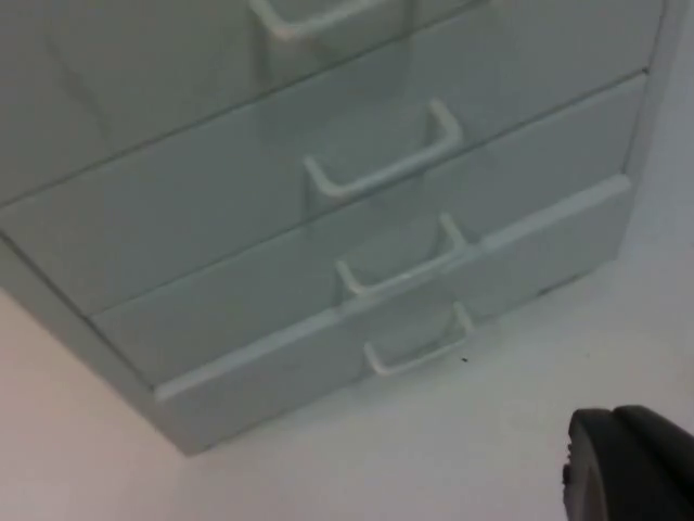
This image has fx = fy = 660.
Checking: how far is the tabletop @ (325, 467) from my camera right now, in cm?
approximately 43.7 cm

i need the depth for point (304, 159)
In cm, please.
approximately 29.2 cm

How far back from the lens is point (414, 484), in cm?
approximately 42.3 cm

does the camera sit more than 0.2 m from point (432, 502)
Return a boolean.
true

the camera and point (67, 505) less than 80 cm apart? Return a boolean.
true

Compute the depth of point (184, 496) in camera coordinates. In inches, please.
approximately 17.3 in

